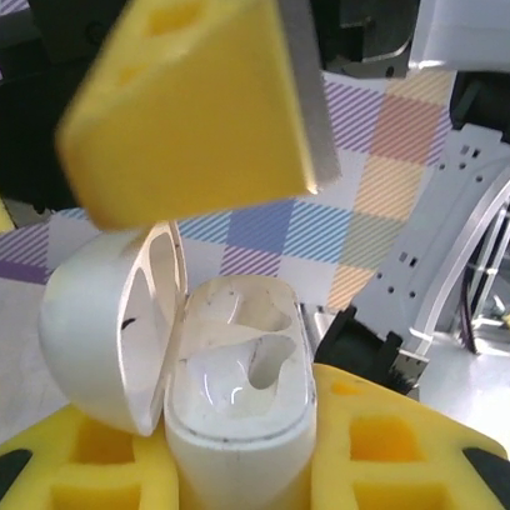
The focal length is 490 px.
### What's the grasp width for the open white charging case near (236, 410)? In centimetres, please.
4.0 centimetres.

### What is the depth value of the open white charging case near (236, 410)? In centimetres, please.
6.0 centimetres.

